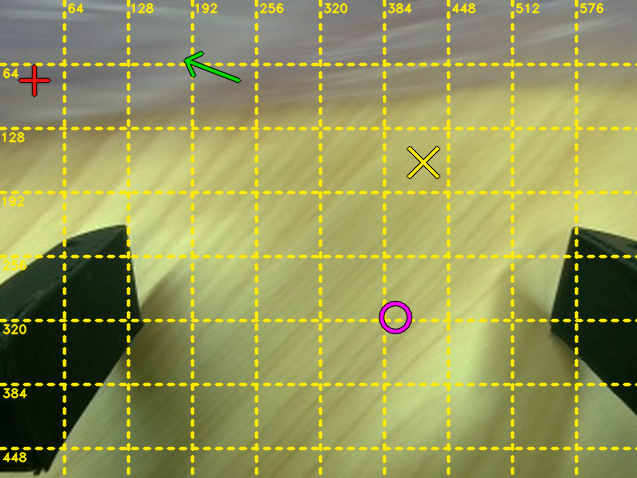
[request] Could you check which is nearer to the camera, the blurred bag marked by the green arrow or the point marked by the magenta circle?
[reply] the point marked by the magenta circle
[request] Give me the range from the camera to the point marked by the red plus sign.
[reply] approximately 4.8 inches
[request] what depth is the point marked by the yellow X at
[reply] approximately 4.5 inches
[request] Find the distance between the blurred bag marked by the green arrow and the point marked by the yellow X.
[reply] approximately 2.9 inches
